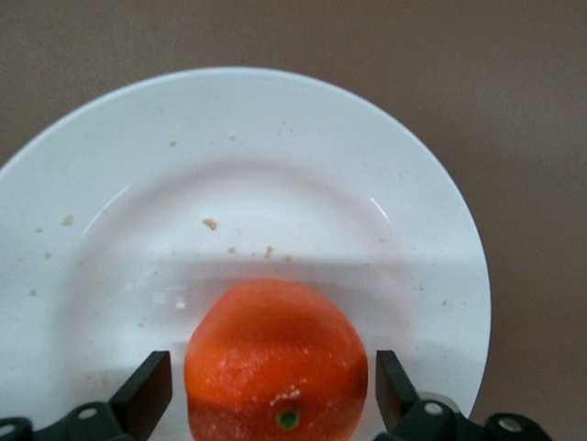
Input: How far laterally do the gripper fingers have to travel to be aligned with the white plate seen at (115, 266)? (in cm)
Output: 7.0cm left
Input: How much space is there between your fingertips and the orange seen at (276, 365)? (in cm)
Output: About 4.6cm
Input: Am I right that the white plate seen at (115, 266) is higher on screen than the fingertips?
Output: Yes
